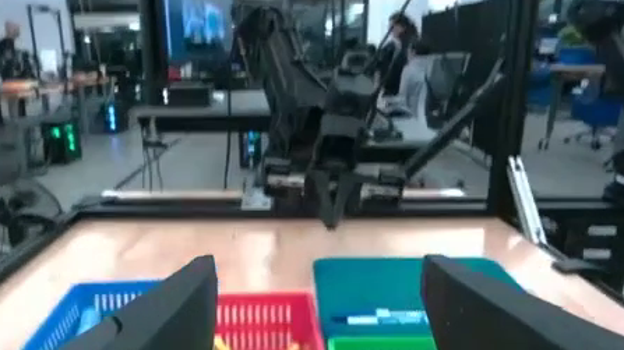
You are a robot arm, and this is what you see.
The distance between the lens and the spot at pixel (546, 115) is 457.9 cm.
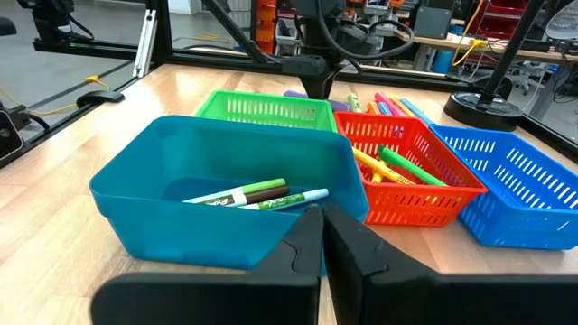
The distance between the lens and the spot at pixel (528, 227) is 24.6 cm.
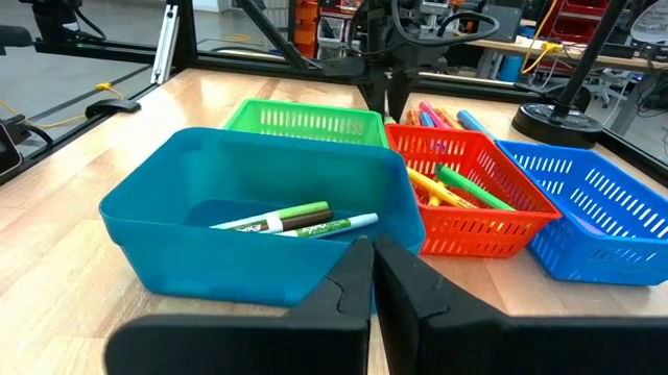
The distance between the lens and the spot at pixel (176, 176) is 26.5 cm.
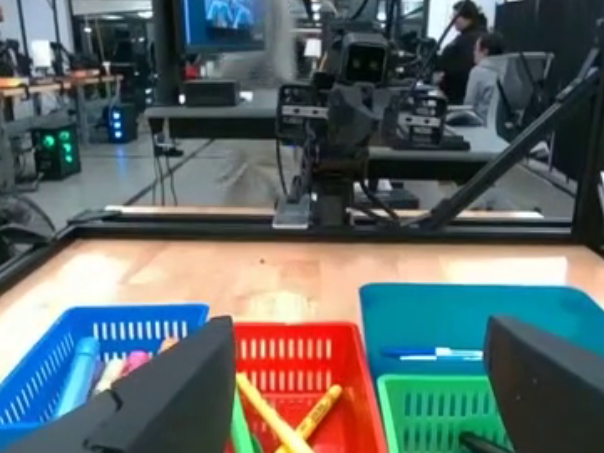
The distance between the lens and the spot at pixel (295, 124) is 58.1 cm.
